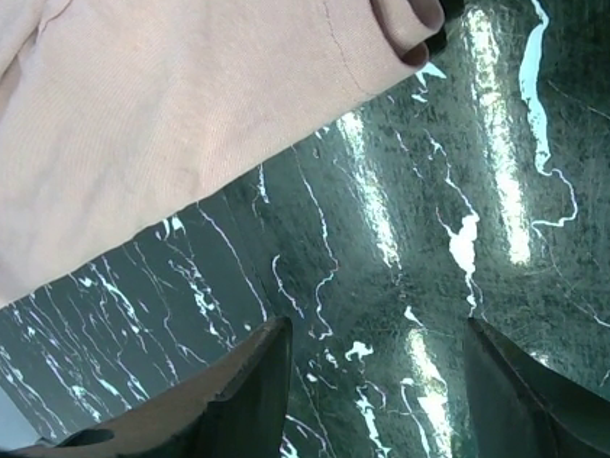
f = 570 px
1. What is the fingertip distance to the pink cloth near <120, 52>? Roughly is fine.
18 cm
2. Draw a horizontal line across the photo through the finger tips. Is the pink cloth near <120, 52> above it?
yes
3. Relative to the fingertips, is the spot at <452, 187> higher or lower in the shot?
higher
